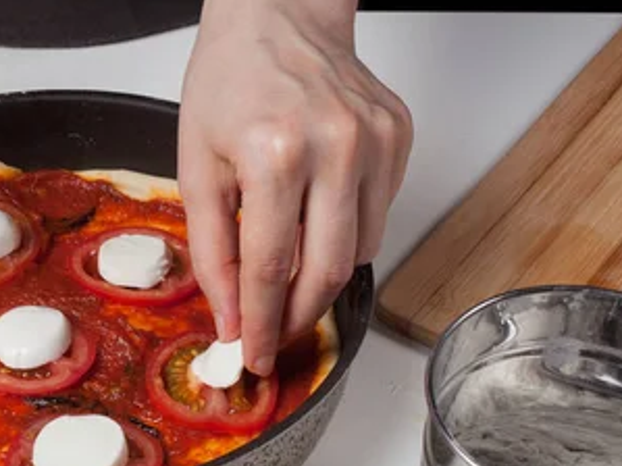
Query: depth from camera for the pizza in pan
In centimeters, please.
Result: The pizza in pan has a depth from the camera of 94.9 cm.
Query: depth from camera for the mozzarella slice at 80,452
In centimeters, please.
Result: The mozzarella slice at 80,452 has a depth from the camera of 88.5 cm.
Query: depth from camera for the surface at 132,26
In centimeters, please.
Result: The surface at 132,26 has a depth from the camera of 115.9 cm.
